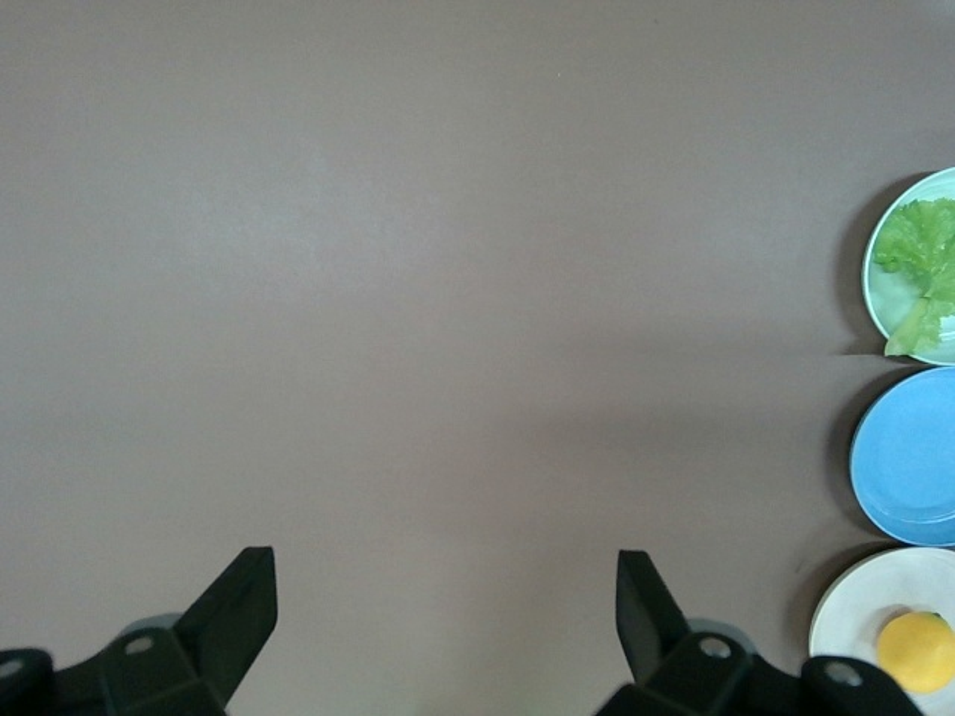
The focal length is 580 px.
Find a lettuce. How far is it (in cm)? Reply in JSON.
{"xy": [913, 246], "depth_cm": 57.1}
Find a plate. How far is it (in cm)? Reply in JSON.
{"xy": [903, 443], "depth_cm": 61.8}
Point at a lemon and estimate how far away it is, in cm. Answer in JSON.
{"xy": [916, 642], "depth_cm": 61.6}
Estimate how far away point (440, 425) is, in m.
0.62
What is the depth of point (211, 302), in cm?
60.6
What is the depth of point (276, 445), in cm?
62.9
